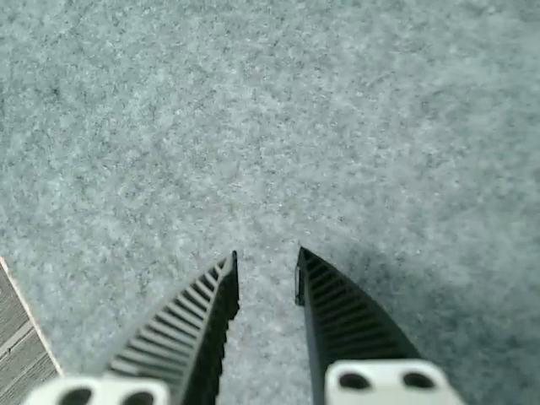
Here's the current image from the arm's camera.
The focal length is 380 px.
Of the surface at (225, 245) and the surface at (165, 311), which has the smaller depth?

The surface at (165, 311)

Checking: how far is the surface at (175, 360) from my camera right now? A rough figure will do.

Approximately 81 millimeters

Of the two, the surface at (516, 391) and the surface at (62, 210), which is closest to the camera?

The surface at (516, 391)

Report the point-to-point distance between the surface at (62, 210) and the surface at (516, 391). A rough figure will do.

Approximately 202 millimeters

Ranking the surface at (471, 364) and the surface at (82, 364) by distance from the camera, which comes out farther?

The surface at (82, 364)

